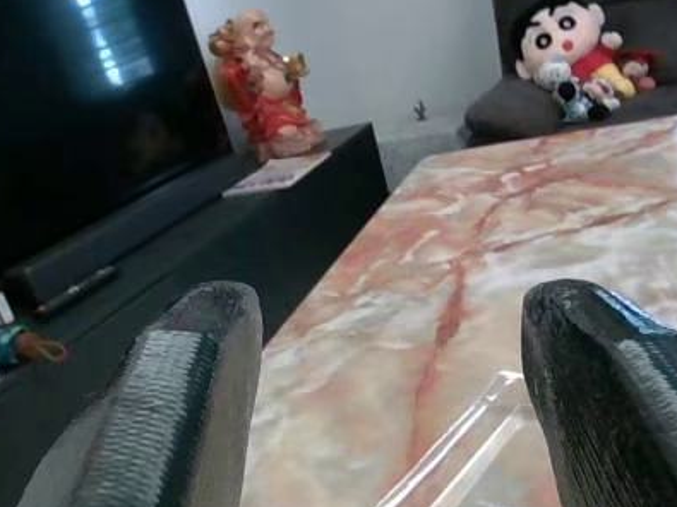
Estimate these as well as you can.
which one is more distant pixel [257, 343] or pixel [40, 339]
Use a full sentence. Between pixel [257, 343] and pixel [40, 339], the greater distance from the camera belongs to pixel [40, 339].
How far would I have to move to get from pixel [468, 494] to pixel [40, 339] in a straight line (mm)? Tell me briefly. The distance of pixel [468, 494] from pixel [40, 339] is about 921 mm.
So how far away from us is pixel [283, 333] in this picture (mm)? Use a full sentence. Judging by eye, pixel [283, 333] is 569 mm from the camera.
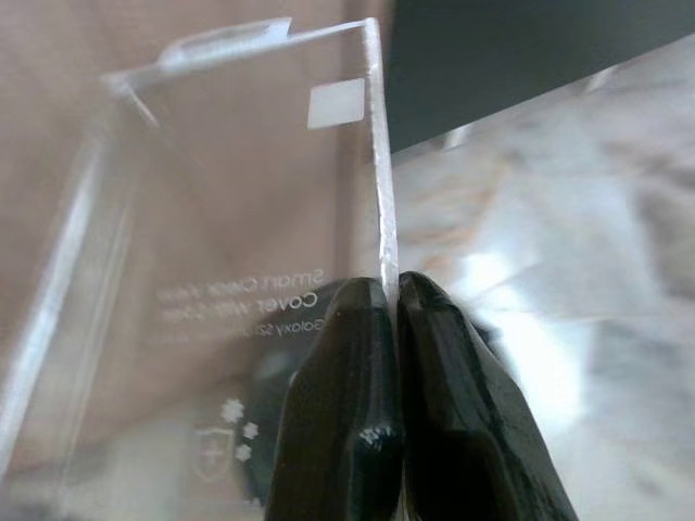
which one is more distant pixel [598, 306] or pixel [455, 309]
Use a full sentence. Between pixel [598, 306] and pixel [455, 309], the greater distance from the camera belongs to pixel [598, 306].
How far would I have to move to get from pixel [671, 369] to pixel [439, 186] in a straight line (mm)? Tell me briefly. The distance of pixel [671, 369] from pixel [439, 186] is about 558 mm.
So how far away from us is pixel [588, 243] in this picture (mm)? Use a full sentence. Judging by eye, pixel [588, 243] is 882 mm from the camera.
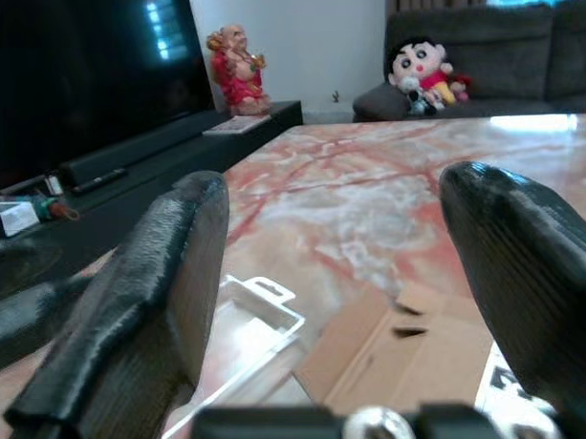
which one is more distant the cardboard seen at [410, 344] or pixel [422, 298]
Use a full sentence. Between the cardboard seen at [410, 344] and pixel [422, 298], the greater distance from the camera belongs to pixel [422, 298].
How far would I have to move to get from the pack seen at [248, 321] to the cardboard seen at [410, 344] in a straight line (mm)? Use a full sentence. The distance of the pack seen at [248, 321] from the cardboard seen at [410, 344] is about 132 mm.
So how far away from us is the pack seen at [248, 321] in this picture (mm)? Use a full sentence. Judging by eye, the pack seen at [248, 321] is 325 mm from the camera.
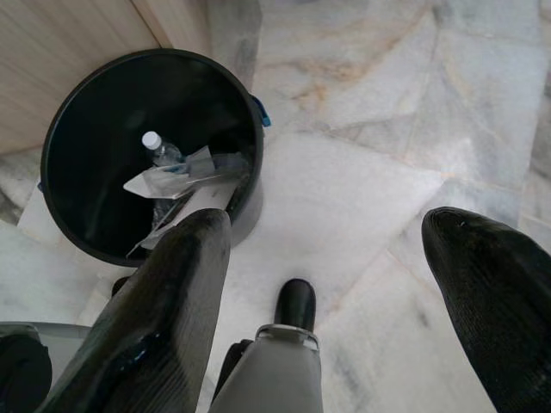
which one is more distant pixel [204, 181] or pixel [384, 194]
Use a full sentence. Between pixel [204, 181] and pixel [384, 194], the greater distance from the camera belongs to pixel [384, 194].
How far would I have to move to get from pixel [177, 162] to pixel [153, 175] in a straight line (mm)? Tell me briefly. The distance of pixel [177, 162] from pixel [153, 175] is about 52 mm.
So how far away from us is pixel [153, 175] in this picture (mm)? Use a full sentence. Judging by eye, pixel [153, 175] is 602 mm from the camera.
